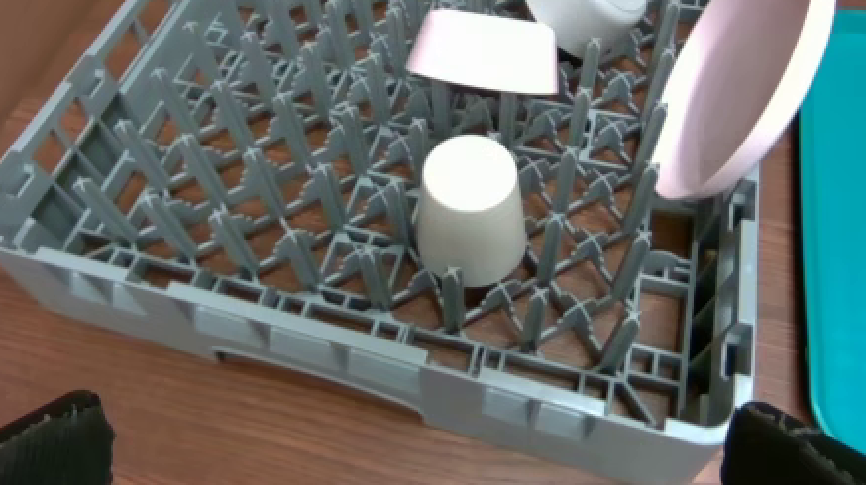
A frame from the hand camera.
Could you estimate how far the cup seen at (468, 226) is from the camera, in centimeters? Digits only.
38.7
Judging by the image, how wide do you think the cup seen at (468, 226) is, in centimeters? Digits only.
6.5
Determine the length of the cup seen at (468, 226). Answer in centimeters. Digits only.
10.2
